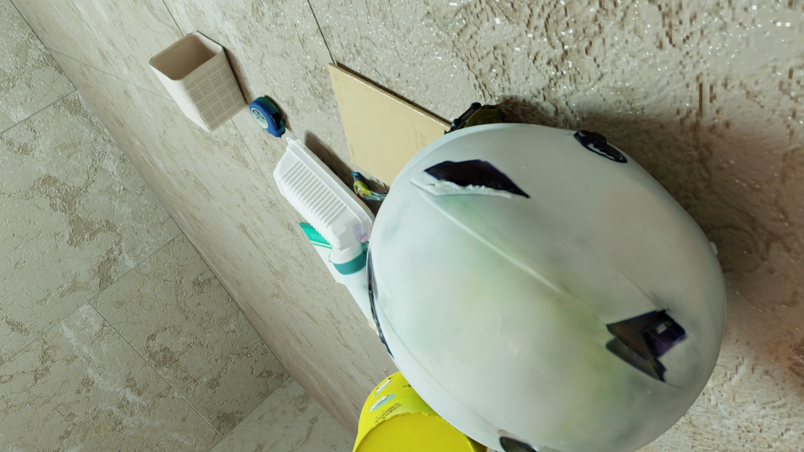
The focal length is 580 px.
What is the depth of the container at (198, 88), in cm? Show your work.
Endpoints: (175, 41), (229, 119)
True size: about 14.3 cm
Apparent size = sqrt((229 - 175)^2 + (119 - 41)^2) = 95 px
Distance from the camera = focal length * true size / apparent size = 580 * 14.3 / 95 = 87.3 cm
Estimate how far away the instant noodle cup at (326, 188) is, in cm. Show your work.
Endpoints: (282, 156), (367, 241)
True size: about 17.5 cm
Apparent size = sqrt((367 - 282)^2 + (241 - 156)^2) = 120 px
Distance from the camera = focal length * true size / apparent size = 580 * 17.5 / 120 = 84.6 cm
